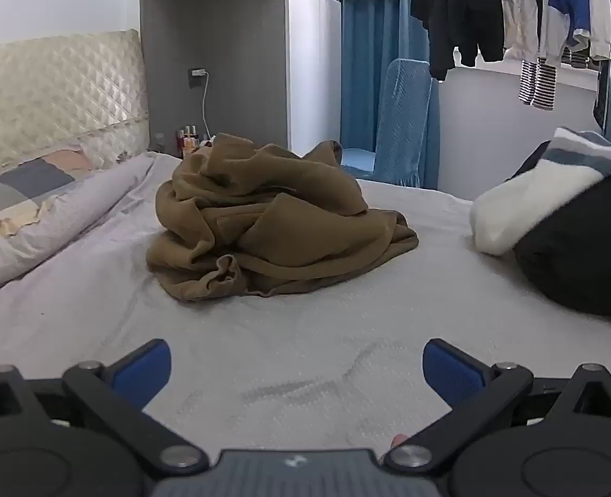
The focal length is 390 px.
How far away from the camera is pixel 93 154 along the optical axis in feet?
4.32

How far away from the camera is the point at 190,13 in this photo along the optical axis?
1652mm

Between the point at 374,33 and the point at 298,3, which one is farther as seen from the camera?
the point at 374,33

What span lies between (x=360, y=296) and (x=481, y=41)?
138.7 centimetres

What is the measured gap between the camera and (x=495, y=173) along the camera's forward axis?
234.1cm

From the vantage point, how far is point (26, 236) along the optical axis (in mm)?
720

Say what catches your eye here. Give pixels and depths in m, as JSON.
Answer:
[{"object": "blue chair", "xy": [403, 122], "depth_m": 1.806}, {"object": "cabinet", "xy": [238, 53], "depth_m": 1.712}]

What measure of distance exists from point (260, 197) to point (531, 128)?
7.515 ft

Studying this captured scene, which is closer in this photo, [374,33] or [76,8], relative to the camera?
[76,8]

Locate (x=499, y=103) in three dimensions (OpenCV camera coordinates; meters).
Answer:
(1.223, -0.918, 2.148)

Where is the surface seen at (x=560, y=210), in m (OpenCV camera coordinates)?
(0.379, -0.059, 0.494)

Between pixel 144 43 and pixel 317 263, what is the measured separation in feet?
4.85

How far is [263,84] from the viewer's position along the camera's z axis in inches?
69.06

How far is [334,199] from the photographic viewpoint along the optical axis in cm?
55.6

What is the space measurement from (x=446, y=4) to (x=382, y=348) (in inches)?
56.16

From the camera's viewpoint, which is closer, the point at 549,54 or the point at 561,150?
the point at 561,150

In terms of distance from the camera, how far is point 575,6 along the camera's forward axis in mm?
1071

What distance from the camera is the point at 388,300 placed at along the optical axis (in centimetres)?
52.9
